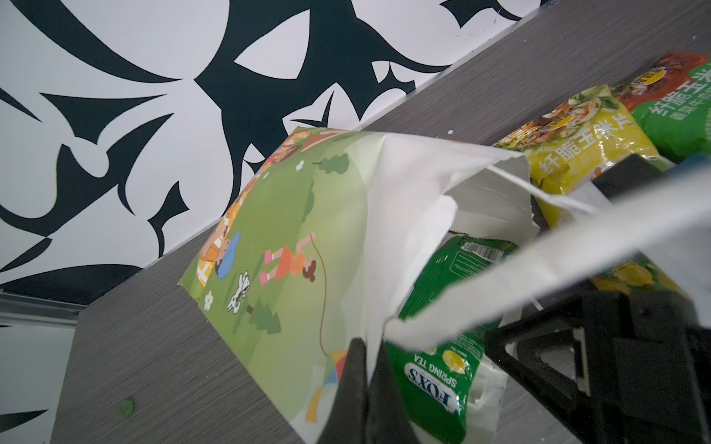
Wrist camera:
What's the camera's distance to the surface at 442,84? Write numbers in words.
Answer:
forty-two centimetres
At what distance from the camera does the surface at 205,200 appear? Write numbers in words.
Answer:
forty-five centimetres
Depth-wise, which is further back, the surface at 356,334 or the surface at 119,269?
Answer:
the surface at 119,269
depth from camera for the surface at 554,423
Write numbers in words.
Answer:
twenty centimetres
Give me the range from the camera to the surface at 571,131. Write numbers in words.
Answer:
twenty-five centimetres
